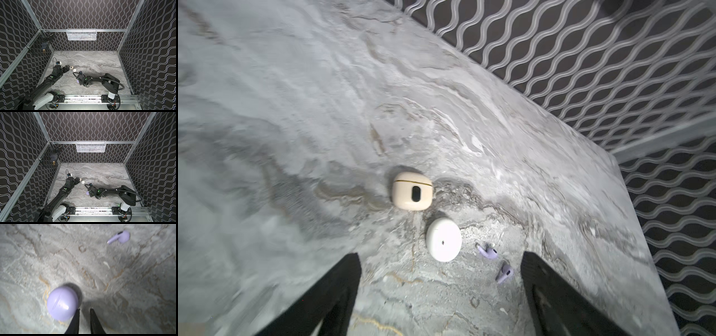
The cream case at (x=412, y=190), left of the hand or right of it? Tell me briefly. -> Pretty sure it's left.
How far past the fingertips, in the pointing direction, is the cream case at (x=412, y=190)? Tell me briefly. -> The cream case at (x=412, y=190) is 13.3 centimeters ahead.
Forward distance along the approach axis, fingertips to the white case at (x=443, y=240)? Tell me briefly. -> 10.5 centimeters more.
